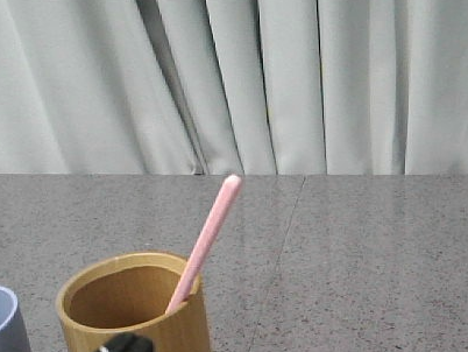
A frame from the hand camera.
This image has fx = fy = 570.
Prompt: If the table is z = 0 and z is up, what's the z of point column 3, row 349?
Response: ~9.2 cm

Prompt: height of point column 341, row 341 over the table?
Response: ~0.0 cm

